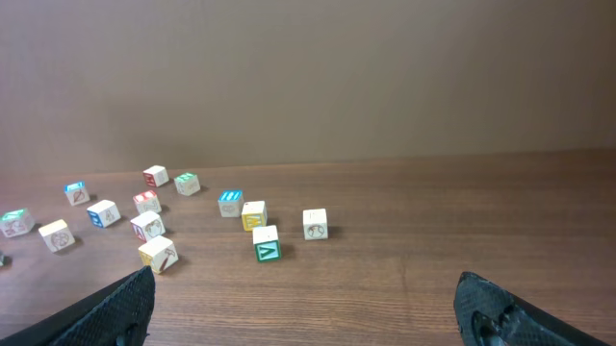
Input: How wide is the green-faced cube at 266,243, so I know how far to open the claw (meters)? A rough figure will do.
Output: 0.03 meters
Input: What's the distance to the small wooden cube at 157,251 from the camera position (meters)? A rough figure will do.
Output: 0.37 meters
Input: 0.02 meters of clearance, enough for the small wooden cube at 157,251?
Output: No
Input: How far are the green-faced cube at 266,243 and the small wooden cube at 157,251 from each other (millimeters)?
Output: 129 millimeters
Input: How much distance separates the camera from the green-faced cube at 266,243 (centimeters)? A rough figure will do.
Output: 37 centimeters
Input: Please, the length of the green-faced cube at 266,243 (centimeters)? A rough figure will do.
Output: 4 centimeters
